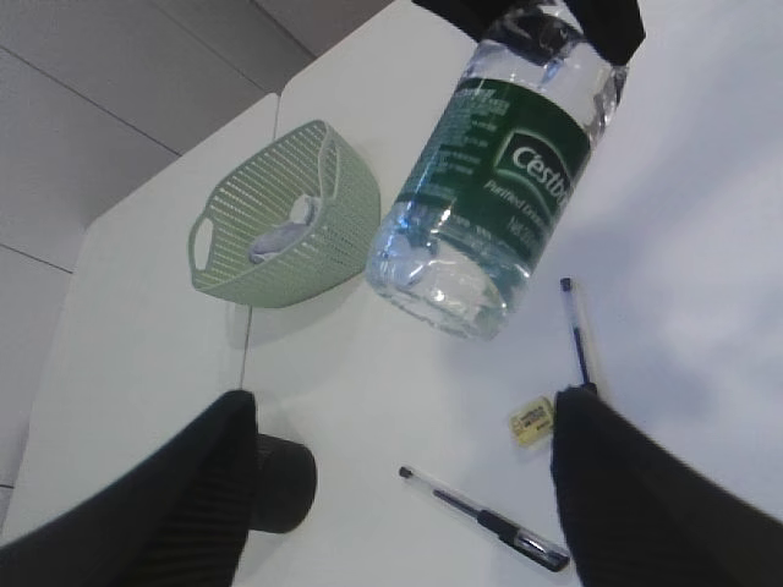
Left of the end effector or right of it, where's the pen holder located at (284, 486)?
left
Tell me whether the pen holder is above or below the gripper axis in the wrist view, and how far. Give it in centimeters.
down: 28.6 cm
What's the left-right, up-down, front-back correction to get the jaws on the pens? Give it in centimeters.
right: 6.3 cm / down: 23.2 cm / forward: 22.3 cm
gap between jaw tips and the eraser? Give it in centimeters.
32.0 cm
